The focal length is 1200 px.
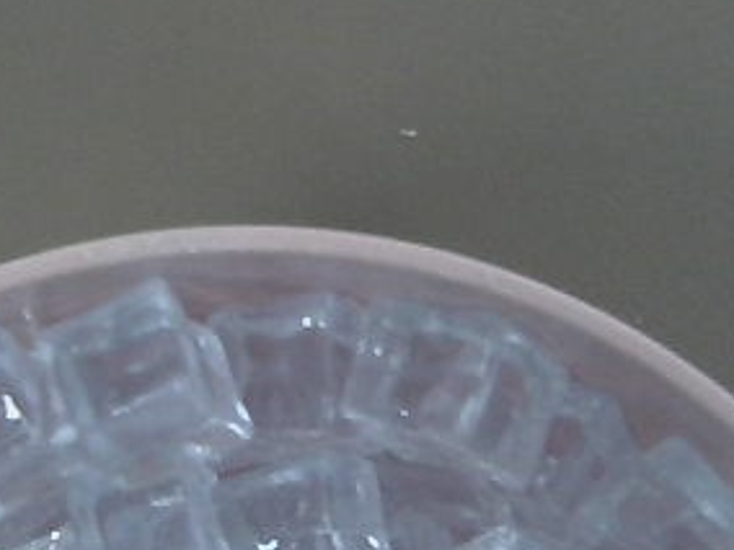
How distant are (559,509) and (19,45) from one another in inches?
5.78

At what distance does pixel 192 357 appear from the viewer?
0.174 m

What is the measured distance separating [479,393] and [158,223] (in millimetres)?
103

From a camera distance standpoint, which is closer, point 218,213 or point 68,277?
point 68,277

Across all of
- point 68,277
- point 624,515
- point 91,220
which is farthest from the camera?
point 91,220

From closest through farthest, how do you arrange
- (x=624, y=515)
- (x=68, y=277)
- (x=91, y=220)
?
(x=68, y=277) < (x=624, y=515) < (x=91, y=220)

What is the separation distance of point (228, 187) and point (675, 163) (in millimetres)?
95

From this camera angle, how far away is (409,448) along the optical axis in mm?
182

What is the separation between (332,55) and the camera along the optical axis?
0.830ft

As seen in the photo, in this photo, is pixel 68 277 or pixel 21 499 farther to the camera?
pixel 21 499

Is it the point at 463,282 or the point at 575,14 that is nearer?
the point at 463,282

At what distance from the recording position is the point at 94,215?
0.250 m

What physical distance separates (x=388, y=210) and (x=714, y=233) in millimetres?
70

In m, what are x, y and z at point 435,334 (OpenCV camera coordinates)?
(0.010, 0.008, 0.173)

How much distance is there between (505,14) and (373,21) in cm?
2.8

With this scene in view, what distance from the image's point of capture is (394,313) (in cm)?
17.5

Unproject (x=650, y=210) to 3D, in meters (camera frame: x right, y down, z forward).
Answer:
(0.060, -0.014, 0.260)

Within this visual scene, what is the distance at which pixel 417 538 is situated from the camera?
0.643ft

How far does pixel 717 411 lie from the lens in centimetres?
16.1

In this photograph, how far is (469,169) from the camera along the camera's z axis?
25.6cm

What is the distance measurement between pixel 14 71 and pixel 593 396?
0.141m

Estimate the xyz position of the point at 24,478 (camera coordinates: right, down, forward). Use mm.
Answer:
(-51, 30, 177)

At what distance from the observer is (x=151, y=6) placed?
0.820 feet
